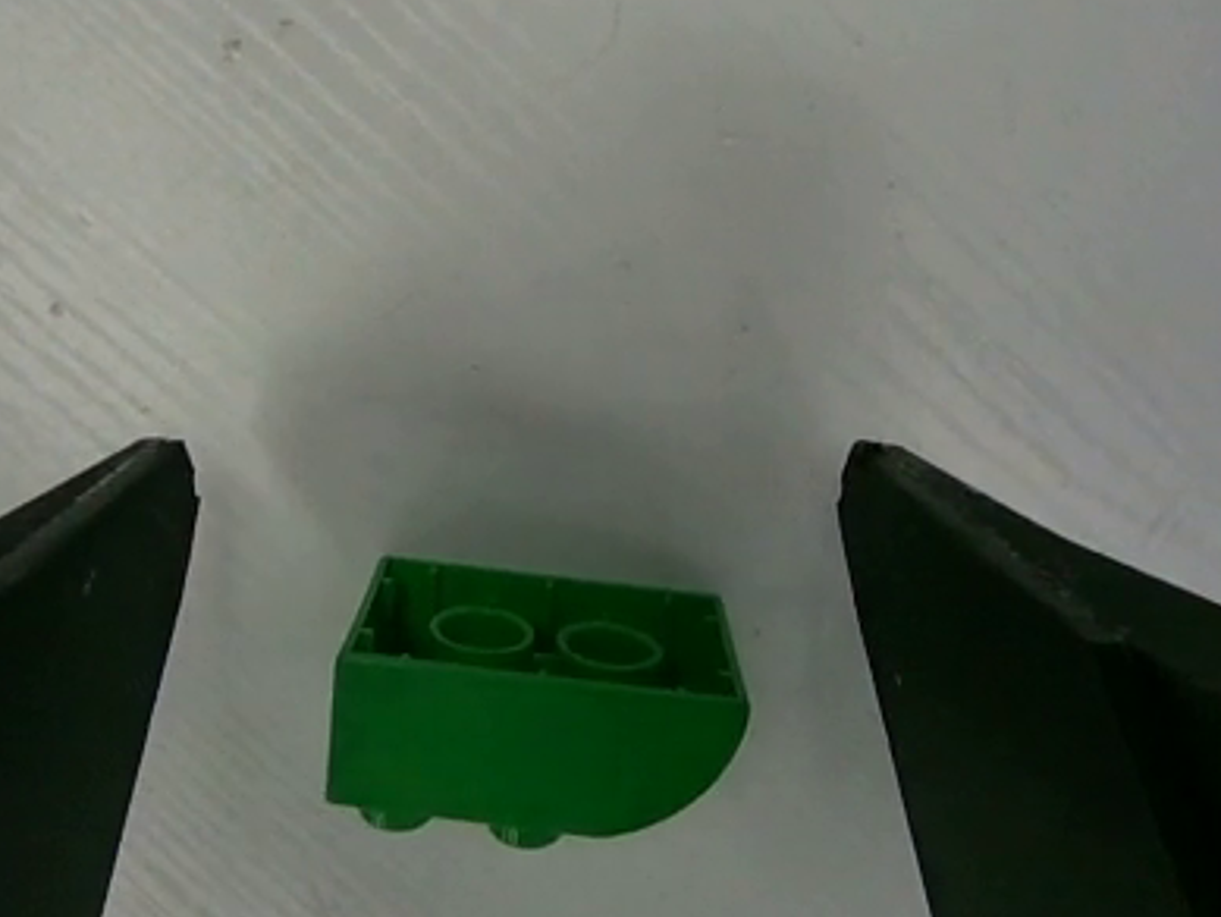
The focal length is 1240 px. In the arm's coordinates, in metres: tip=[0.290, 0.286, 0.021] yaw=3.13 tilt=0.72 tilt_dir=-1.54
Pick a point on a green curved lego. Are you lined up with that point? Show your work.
Green curved lego: at (532, 708)
Going straight down, the gripper lands at: (517, 434)
Error right in the picture ≈ 0.002 m
Error up in the picture ≈ -0.025 m
Picture right, in the arm's axes = (cos(yaw), sin(yaw)) = (cos(3.13), sin(3.13)) = (-1.000, 0.012)
Picture up, in the arm's axes = (-sin(yaw), cos(yaw)) = (-0.012, -1.000)
Move = error right × picture right + error up × picture up = 0.002 × (-1.000, 0.012) + (-0.025) × (-0.012, -1.000) = (-0.002, 0.025) m
Target = tip + move = (0.290, 0.286) + (-0.002, 0.025) = (0.288, 0.311) m
Length of the move = √((-0.002)² + 0.025²) = 0.025 m
Lined up (within 0.02 m)? 0.025 ≥ 0.02, so no
